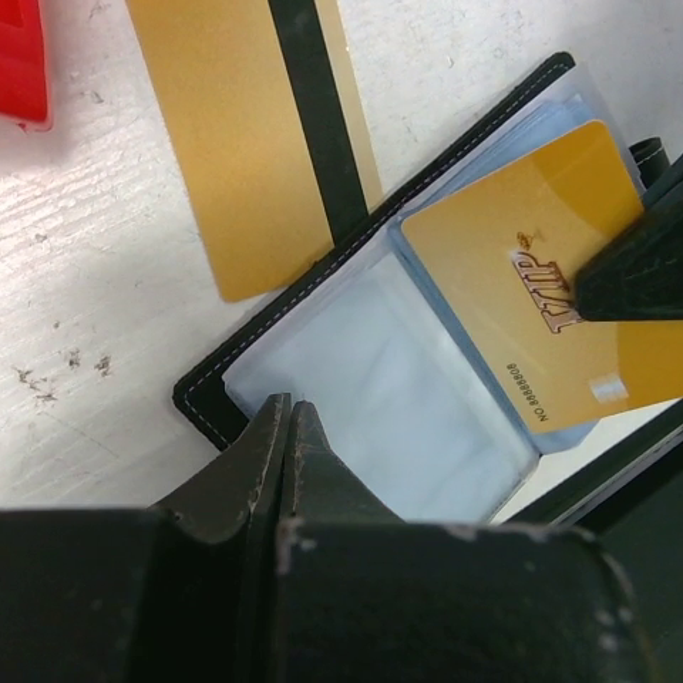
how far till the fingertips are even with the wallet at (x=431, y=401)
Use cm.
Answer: 1.5cm.
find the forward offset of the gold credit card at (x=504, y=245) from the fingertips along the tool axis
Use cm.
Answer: 3.4cm.
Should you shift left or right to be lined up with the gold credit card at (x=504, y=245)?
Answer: Right.
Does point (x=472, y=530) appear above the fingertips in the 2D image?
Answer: No.
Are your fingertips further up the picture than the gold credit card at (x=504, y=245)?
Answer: No.
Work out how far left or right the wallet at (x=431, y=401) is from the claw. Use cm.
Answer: Right: 4.2cm.
